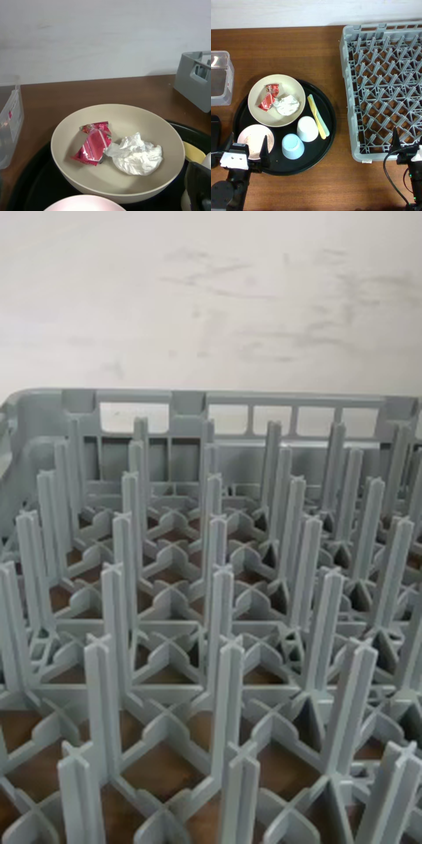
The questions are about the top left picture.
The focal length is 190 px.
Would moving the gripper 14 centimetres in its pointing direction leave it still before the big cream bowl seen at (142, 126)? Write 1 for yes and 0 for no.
1
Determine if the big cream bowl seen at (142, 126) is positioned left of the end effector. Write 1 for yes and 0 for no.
0
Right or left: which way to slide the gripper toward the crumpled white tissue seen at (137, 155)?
right
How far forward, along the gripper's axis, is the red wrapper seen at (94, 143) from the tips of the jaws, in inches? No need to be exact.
about 7 inches
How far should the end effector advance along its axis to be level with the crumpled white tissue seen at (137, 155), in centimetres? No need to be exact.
about 16 centimetres
